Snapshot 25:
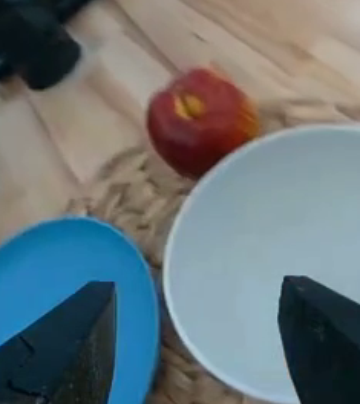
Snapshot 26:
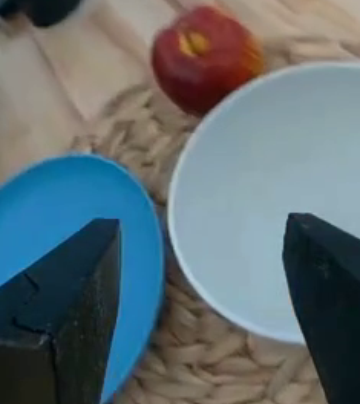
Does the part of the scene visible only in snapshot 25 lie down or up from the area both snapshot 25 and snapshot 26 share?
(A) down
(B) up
(B)
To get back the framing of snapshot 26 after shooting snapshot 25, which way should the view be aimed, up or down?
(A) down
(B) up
(A)
